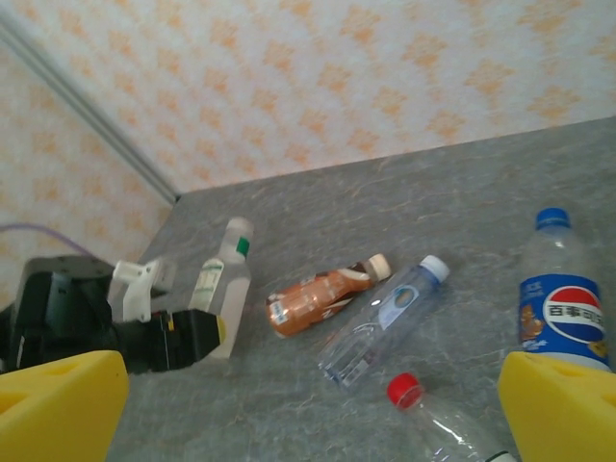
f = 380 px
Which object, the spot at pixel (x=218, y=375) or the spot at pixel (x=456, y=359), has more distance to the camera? the spot at pixel (x=218, y=375)
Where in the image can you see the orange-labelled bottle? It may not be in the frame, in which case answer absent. (x=313, y=299)
